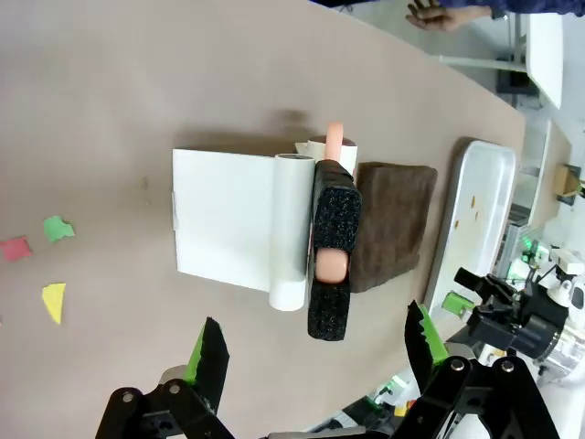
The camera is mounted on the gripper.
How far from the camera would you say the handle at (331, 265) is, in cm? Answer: Estimated at 15.3 centimetres.
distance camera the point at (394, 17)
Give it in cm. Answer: It's roughly 160.7 centimetres from the lens.
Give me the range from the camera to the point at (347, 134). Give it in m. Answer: I'd say 0.334 metres.
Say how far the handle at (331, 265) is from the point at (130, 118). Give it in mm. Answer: Close to 173 millimetres.
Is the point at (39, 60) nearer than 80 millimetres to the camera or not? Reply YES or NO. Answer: NO
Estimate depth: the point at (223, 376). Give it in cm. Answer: It's roughly 12.2 centimetres from the lens.
